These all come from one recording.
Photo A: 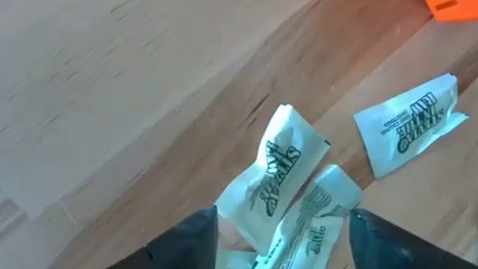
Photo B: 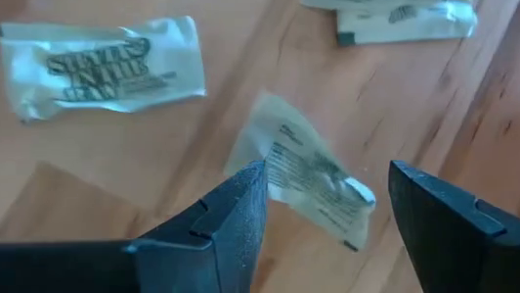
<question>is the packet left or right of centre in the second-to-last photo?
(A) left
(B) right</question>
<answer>B</answer>
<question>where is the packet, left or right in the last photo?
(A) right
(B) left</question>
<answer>B</answer>
